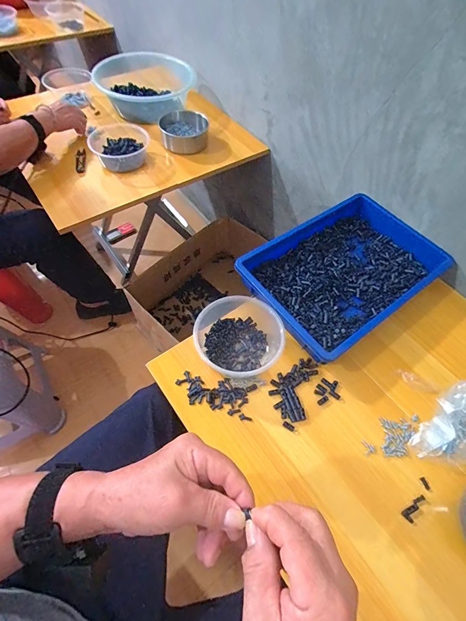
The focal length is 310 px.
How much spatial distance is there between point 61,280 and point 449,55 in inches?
42.07

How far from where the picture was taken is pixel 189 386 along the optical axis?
20.36 inches

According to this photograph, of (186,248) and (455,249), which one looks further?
(186,248)

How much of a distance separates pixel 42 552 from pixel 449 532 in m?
0.495

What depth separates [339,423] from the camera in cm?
49.5

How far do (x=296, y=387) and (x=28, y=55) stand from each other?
2346mm

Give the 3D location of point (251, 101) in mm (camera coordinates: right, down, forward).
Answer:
(54, -607, 912)

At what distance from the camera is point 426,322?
60.4 centimetres

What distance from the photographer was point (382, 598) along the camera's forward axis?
0.387 meters

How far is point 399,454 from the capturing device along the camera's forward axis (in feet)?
1.550

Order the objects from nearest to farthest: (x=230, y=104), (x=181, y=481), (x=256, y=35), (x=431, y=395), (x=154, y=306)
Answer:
(x=181, y=481) → (x=431, y=395) → (x=256, y=35) → (x=230, y=104) → (x=154, y=306)

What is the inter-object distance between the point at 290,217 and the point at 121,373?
765 millimetres

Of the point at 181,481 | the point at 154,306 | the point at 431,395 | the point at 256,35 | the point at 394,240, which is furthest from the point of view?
the point at 154,306

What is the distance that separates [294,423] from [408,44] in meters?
0.653

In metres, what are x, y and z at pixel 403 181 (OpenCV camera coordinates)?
(0.345, -0.262, 0.638)

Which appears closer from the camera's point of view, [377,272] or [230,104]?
[377,272]

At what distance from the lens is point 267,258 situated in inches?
25.21

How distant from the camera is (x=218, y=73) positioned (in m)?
1.007

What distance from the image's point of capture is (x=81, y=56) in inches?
72.77

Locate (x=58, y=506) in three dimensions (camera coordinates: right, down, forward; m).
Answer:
(-0.139, 0.155, 0.250)

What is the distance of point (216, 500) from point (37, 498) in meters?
0.147

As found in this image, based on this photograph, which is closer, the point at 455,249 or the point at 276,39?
the point at 455,249

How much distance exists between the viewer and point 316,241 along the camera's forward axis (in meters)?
0.678
